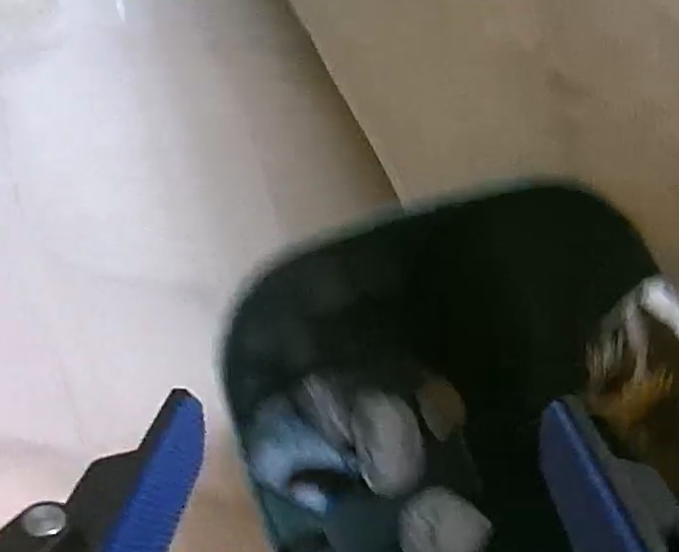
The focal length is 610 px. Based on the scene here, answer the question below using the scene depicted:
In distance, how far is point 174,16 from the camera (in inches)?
24.51

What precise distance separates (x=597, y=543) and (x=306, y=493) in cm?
40.0

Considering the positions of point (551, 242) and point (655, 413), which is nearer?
point (655, 413)

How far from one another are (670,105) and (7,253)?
0.524m

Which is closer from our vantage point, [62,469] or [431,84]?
[431,84]

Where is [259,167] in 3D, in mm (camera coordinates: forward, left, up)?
(573, 78, 103)

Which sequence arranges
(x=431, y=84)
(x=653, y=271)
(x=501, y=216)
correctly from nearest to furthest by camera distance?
(x=653, y=271), (x=501, y=216), (x=431, y=84)

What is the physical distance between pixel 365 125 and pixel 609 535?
0.446m

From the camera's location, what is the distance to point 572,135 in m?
0.290

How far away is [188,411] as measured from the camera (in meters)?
0.111

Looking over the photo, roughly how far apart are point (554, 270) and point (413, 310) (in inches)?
5.44

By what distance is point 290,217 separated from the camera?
1.840 ft

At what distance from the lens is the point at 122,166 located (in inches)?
21.50

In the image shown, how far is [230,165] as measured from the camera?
568 millimetres

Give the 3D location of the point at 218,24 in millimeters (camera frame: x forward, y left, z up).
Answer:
(629, 138, 280)

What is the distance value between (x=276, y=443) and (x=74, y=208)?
28.1 cm

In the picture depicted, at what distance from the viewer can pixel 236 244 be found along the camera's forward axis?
21.29 inches

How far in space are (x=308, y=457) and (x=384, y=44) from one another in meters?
0.318

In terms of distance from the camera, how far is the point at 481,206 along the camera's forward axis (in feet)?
0.937

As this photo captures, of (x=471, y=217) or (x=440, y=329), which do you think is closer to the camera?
(x=471, y=217)

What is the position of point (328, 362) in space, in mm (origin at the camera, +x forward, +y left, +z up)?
(477, 9, -69)

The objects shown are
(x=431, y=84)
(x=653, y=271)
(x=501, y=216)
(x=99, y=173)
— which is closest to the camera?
(x=653, y=271)

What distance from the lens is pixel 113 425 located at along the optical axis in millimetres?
465
